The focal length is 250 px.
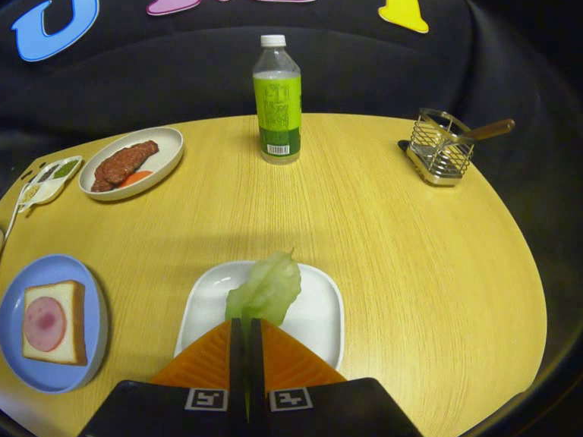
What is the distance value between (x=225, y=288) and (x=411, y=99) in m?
0.727

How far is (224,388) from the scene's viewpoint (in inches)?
2.67

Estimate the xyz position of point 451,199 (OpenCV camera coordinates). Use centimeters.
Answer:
(24.3, -3.5, 31.9)

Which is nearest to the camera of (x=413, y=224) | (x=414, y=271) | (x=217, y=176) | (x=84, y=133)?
(x=414, y=271)

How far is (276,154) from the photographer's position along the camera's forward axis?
346mm

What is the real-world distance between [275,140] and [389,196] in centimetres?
17.6

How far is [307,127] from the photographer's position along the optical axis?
448 millimetres

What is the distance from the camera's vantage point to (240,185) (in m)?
0.332

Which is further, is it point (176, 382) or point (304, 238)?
point (304, 238)

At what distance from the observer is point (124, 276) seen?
221 mm

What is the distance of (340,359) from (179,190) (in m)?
0.309

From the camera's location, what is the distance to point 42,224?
265mm

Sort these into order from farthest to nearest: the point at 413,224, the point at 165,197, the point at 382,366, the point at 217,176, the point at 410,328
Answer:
the point at 217,176 → the point at 165,197 → the point at 413,224 → the point at 410,328 → the point at 382,366

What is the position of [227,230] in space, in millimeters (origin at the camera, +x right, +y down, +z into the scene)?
(-73, 15, 276)

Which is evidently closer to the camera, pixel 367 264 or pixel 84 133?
pixel 367 264

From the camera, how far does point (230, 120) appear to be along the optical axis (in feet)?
1.595

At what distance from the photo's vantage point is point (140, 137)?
0.409 m

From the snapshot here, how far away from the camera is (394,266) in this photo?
24.2cm

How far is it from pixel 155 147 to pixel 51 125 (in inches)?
17.79

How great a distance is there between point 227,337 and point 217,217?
20.0 centimetres

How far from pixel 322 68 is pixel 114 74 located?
488 mm

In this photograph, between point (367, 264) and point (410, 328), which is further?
point (367, 264)

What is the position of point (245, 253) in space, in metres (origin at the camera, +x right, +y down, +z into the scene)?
(-0.047, 0.042, 0.254)
